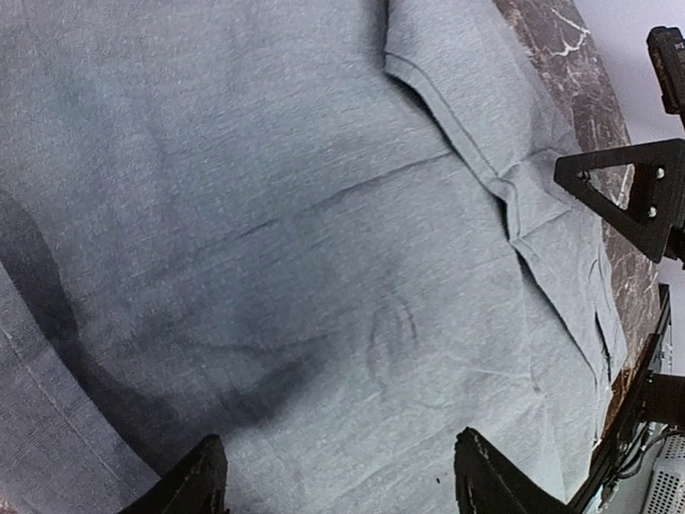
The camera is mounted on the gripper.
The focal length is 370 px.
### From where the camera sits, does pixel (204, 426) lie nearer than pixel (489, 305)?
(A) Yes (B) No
A

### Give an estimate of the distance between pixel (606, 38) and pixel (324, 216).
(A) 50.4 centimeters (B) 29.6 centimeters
A

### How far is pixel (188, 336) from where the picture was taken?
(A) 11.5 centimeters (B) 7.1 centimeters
A

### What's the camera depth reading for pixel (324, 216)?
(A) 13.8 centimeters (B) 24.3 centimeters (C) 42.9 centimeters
A

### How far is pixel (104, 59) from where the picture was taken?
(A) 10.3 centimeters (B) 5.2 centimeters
A

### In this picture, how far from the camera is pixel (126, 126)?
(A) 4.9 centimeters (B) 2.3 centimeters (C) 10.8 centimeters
C

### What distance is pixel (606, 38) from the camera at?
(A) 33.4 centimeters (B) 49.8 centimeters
A

